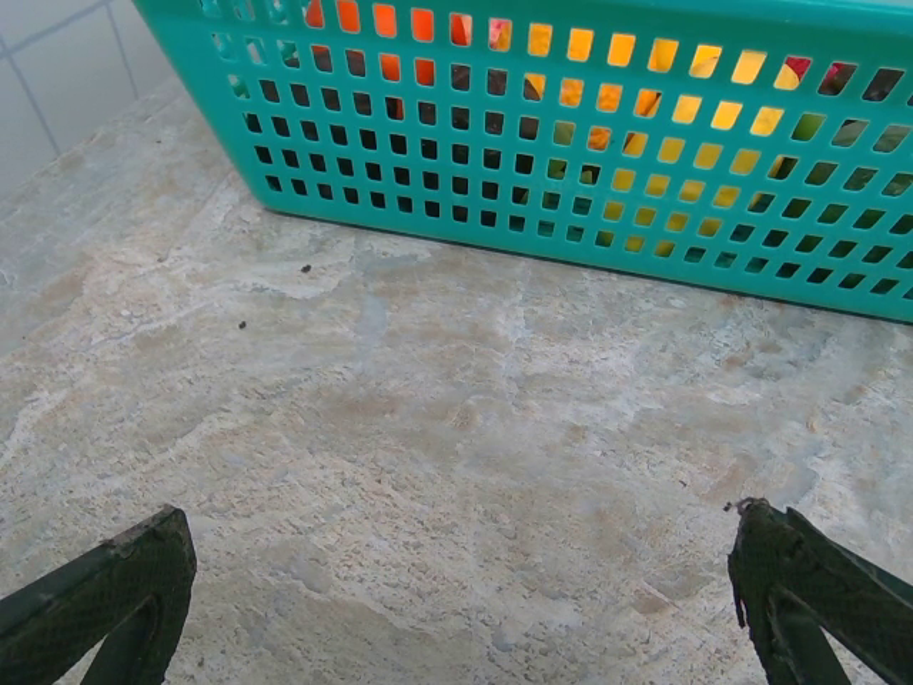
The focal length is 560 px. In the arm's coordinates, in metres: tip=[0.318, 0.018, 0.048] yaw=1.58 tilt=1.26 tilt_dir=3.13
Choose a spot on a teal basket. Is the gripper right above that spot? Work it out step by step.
Teal basket: pixel (702, 143)
Spot straight below the gripper: (450, 627)
Error right in the picture: about 0.068 m
Error up in the picture: about 0.109 m
Picture right, in the arm's axes = (cos(yaw), sin(yaw)) = (cos(1.58), sin(1.58)) = (-0.009, 1.000)
Picture up, in the arm's axes = (-sin(yaw), cos(yaw)) = (-1.000, -0.009)
Move = error right * picture right + error up * picture up = 0.068 * (-0.009, 1.000) + 0.109 * (-1.000, -0.009) = (-0.110, 0.067) m
New position = tip + move = (0.318, 0.018) + (-0.110, 0.067) = (0.208, 0.085) m
Length of the move = sqrt((-0.110)^2 + 0.067^2) = 0.129 m
Lined up (within 0.02 m)? 0.129 >= 0.02, so no
